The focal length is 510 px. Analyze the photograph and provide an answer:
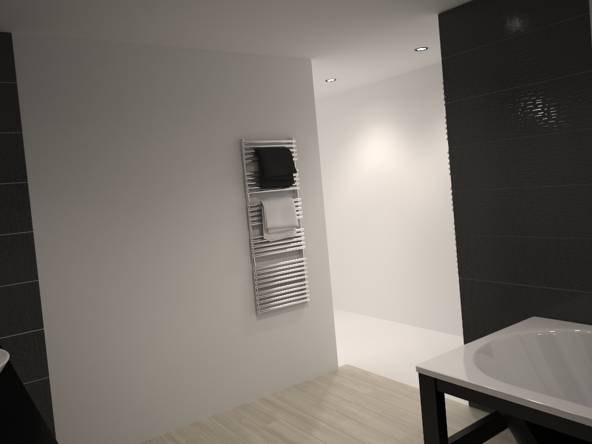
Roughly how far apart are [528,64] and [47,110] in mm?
2715

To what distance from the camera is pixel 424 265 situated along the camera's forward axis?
16.6 ft

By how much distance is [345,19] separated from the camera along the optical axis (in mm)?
3190

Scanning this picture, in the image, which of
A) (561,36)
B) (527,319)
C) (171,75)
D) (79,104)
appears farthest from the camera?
(171,75)

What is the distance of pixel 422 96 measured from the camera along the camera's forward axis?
4.86 m

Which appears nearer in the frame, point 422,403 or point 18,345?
point 422,403

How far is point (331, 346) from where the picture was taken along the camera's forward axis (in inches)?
164

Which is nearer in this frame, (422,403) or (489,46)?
(422,403)

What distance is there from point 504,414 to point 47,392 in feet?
7.98

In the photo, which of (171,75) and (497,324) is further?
(171,75)

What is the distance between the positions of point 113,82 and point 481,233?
2453mm

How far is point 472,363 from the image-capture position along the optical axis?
2.26 meters

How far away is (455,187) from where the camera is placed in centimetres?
324

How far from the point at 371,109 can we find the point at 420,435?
11.1 feet

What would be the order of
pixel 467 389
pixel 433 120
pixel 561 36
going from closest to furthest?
1. pixel 467 389
2. pixel 561 36
3. pixel 433 120

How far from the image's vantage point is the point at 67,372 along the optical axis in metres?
3.00

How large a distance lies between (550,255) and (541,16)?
1.28 meters

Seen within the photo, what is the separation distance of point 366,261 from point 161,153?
9.97 ft

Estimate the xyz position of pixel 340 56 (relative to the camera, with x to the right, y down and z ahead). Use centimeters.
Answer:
(36, -119, 412)

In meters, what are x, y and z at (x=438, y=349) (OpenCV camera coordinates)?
(1.24, 1.26, 4.47)

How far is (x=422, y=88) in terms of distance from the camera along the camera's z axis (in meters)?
4.85

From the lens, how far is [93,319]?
3.09 metres

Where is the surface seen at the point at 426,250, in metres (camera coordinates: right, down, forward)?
(1.27, 0.44, 5.01)
